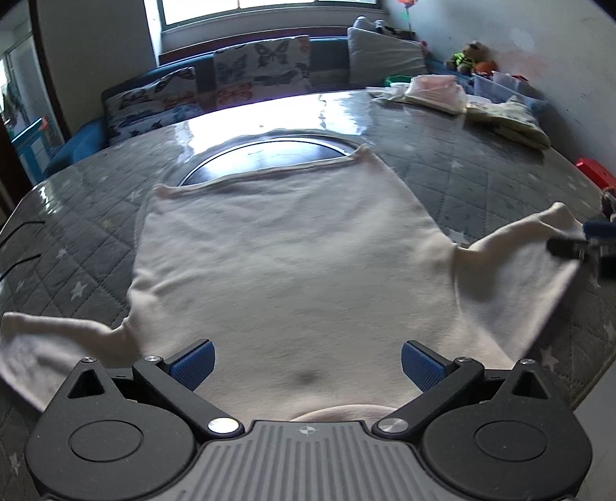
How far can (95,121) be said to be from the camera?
1.299 meters

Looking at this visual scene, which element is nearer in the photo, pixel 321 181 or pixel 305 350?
pixel 305 350

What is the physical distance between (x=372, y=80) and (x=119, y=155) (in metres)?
1.706

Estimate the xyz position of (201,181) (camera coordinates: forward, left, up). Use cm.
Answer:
(34.8, 13.6, 9.0)

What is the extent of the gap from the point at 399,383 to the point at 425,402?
10.4 cm

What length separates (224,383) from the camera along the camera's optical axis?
6.33 inches

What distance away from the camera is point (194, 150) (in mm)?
420

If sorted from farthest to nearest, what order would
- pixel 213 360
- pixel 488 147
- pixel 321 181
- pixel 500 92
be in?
pixel 500 92 > pixel 488 147 > pixel 321 181 > pixel 213 360

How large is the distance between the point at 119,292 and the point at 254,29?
251.9cm

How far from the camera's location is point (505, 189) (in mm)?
307

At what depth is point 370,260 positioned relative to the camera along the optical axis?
8.99 inches

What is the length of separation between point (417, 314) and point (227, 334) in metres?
0.132

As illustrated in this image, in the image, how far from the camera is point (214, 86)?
153.1cm

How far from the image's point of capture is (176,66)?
1396 mm

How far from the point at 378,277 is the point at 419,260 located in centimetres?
4.0

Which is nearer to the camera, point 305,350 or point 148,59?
point 305,350

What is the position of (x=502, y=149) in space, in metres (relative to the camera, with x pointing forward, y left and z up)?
(0.395, -0.331, 0.180)

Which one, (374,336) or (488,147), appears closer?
(374,336)

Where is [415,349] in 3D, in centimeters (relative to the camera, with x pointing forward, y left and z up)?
(11.7, -4.8, -4.3)

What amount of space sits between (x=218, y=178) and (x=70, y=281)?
0.213 metres

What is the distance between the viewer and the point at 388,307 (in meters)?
0.196

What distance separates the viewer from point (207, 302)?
0.209 m

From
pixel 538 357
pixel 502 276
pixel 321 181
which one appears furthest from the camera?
pixel 321 181
